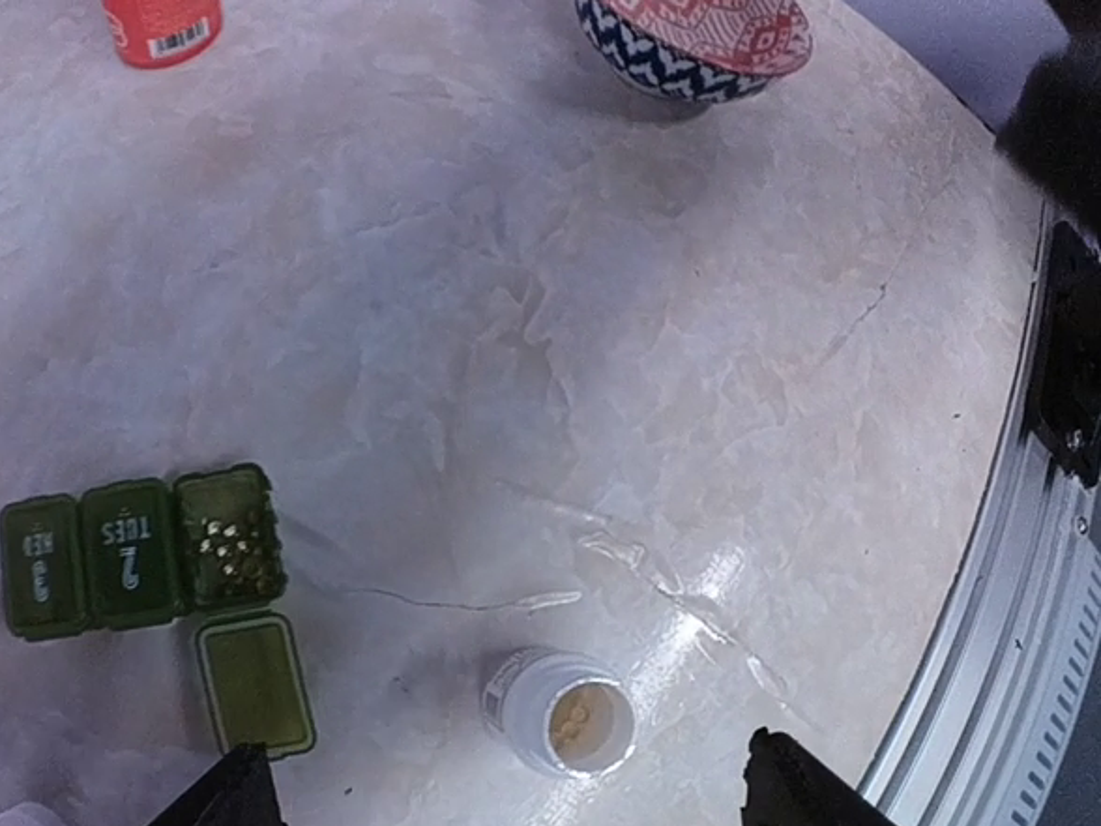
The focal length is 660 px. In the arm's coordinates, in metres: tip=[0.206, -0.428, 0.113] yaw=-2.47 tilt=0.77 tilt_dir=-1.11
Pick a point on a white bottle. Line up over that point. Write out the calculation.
White bottle: at (562, 710)
Going straight down, the gripper lands at: (446, 713)
Gap right in the image: about 0.025 m
Gap up in the image: about 0.004 m
Image right, in the arm's axes = (cos(yaw), sin(yaw)) = (cos(-2.47), sin(-2.47)) = (-0.783, -0.622)
Image up, in the arm's axes = (-sin(yaw), cos(yaw)) = (0.622, -0.783)
Move = gap right * image right + gap up * image up = 0.025 * (-0.783, -0.622) + 0.004 * (0.622, -0.783) = (-0.017, -0.019) m
Goal = tip + move = (0.206, -0.428) + (-0.017, -0.019) = (0.189, -0.447) m
Distance to move = sqrt((-0.017)^2 + (-0.019)^2) = 0.025 m
Already lined up (within 0.02 m)? 0.025 >= 0.02, so no
